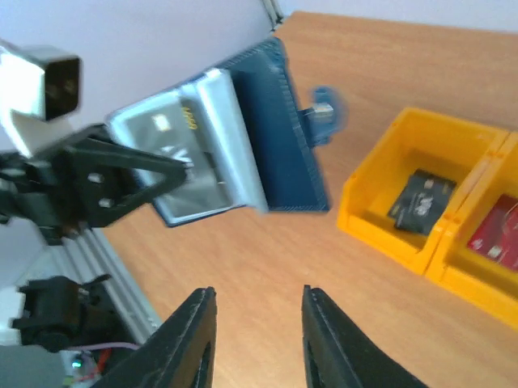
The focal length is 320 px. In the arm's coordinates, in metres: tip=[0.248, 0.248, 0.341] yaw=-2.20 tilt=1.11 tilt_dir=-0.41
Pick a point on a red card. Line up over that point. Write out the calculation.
Red card: pixel (495, 238)
Where the gripper would land: (379, 381)
Error right in the picture: about 0.157 m
Error up in the picture: about 0.136 m
Picture right, in the arm's axes = (cos(yaw), sin(yaw)) = (cos(-2.20), sin(-2.20)) = (-0.589, -0.808)
Picture up, in the arm's axes = (-sin(yaw), cos(yaw)) = (0.808, -0.589)
Move = error right * picture right + error up * picture up = 0.157 * (-0.589, -0.808) + 0.136 * (0.808, -0.589) = (0.017, -0.207) m
Target = tip + move = (0.248, 0.248) + (0.017, -0.207) = (0.265, 0.041) m
Distance to move = sqrt(0.017^2 + (-0.207)^2) = 0.208 m
Lined up before the move (within 0.02 m)? 0.208 >= 0.02, so no
